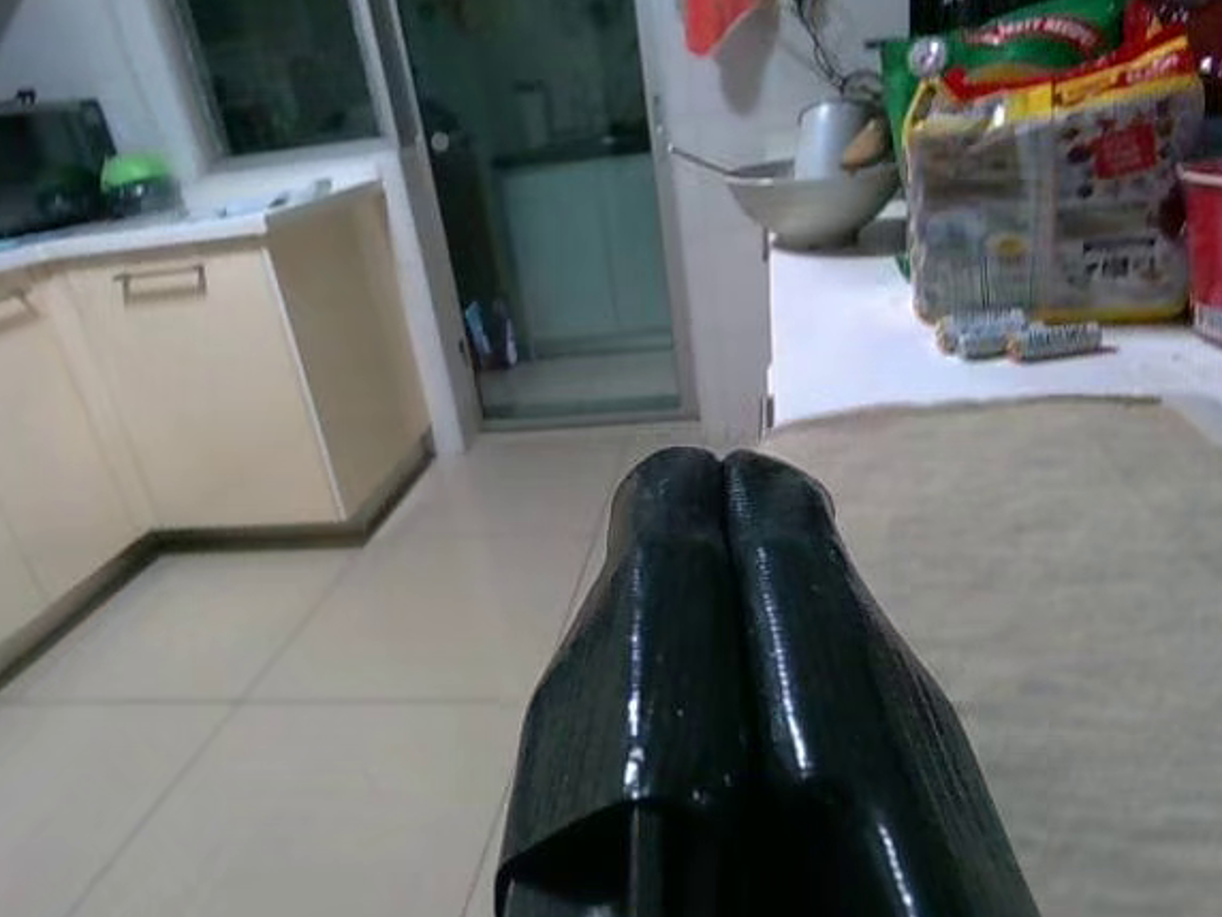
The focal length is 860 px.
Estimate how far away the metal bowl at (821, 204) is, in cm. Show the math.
True size ≈ 12.4 cm
Edge pixels: (740, 204), (885, 204)
Size in pixels = 885 - 740 = 145 px
Depth = focal length · true size / size in pixels = 860 · 12.4 / 145 = 73.5 cm
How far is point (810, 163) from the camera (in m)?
0.73
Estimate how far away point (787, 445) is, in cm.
38.6
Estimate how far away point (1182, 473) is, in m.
0.32
